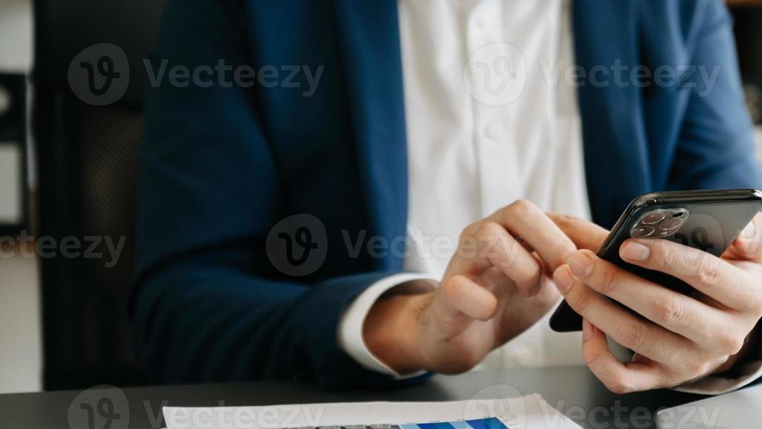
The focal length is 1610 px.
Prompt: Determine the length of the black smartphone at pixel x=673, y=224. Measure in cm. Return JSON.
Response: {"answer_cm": 14.5}

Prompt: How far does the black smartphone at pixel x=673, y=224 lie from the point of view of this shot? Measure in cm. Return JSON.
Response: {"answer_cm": 96.0}

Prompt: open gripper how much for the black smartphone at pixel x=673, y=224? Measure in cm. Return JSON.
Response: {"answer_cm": 6.2}

